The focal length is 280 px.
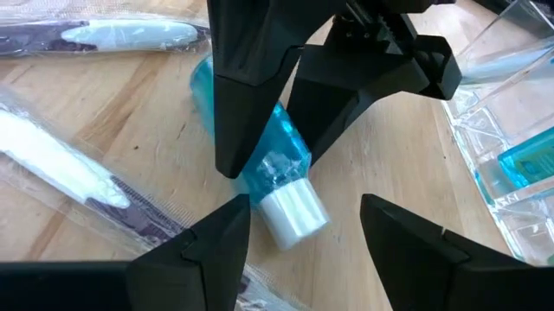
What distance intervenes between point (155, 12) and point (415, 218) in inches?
6.59

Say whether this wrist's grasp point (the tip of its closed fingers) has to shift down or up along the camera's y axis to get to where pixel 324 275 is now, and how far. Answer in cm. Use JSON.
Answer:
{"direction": "down", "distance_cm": 3.0}

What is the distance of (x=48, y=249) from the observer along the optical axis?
85 mm

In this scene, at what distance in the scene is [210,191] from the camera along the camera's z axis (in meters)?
0.115

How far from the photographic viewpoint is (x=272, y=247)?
0.113 m

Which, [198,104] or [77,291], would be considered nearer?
[77,291]

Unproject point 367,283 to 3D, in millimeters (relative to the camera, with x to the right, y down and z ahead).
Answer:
(39, 55, 121)

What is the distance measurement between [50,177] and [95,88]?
0.046 m

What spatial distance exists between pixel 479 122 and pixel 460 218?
93 mm

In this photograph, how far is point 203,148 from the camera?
124 millimetres

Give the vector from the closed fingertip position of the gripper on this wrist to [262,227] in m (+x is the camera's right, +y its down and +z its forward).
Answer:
(-0.017, 0.011, 0.006)

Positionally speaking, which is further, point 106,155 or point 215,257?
point 106,155

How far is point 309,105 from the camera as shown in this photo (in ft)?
0.422

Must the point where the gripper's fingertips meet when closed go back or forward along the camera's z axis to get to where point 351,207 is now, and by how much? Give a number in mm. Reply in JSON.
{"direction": "forward", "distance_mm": 30}

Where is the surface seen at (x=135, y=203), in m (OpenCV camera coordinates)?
(-0.051, 0.017, 0.099)

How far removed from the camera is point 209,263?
2.46 inches

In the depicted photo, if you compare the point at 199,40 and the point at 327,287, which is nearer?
the point at 327,287

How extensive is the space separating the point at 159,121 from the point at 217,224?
6.7cm

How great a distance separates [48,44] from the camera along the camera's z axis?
0.389 ft

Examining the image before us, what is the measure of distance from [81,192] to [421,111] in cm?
22.2

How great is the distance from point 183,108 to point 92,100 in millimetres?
37

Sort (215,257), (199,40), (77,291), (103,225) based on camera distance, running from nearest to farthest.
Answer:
1. (77,291)
2. (215,257)
3. (103,225)
4. (199,40)

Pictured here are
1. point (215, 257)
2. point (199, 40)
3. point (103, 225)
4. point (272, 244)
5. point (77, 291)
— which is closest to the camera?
point (77, 291)

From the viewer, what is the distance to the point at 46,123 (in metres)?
0.104

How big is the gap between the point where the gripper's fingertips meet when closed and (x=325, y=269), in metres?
0.031

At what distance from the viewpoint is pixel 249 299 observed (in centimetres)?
9.9

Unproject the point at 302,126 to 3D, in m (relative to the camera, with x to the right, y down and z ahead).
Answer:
(0.011, -0.014, 0.127)
